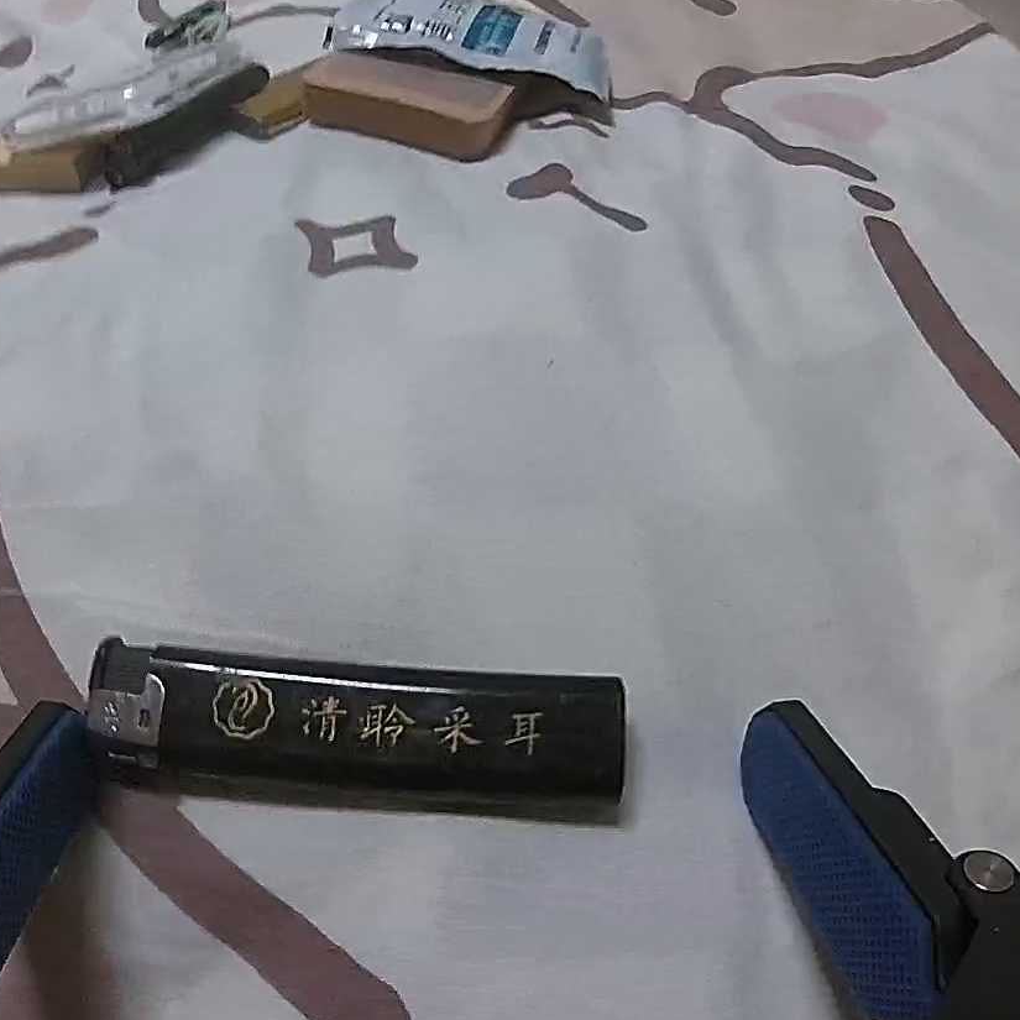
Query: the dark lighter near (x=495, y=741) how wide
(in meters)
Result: The dark lighter near (x=495, y=741): about 0.017 m.
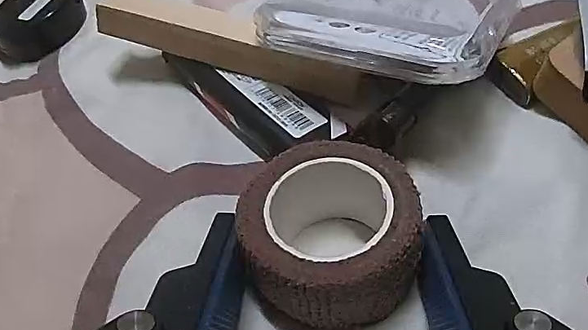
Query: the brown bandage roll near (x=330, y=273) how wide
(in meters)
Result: The brown bandage roll near (x=330, y=273): about 0.038 m.
